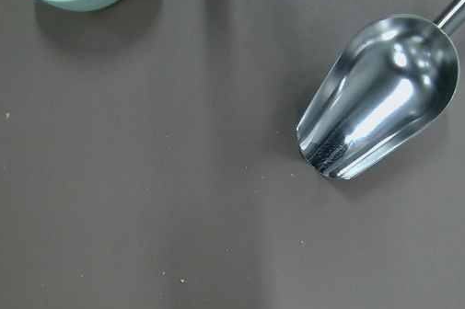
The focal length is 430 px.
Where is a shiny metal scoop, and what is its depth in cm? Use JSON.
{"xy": [391, 82], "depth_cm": 36.5}
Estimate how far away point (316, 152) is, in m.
0.381
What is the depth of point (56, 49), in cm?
43.2
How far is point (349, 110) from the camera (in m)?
0.369
